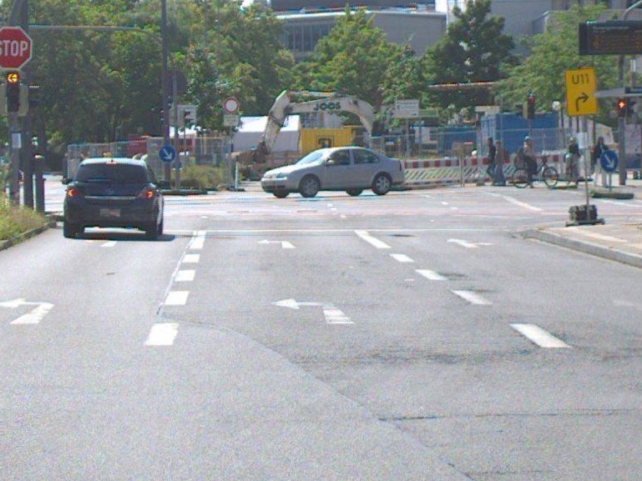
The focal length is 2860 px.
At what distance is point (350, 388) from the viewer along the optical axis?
1865cm

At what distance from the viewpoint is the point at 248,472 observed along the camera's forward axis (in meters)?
13.7

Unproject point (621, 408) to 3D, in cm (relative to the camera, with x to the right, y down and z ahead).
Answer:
(181, 100, 1727)

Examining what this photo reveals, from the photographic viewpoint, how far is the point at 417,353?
21881 mm

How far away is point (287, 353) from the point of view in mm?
21659

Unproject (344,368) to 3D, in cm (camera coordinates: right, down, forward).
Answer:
(17, 89, 2010)

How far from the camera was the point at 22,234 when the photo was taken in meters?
45.0

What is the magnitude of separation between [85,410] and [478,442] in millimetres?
2719

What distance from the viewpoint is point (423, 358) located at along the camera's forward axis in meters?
21.3

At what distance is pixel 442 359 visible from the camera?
21264 mm

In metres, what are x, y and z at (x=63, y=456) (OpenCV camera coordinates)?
(-1.29, 1.08, 14.39)

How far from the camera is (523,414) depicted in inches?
655

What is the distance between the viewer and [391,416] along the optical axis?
662 inches
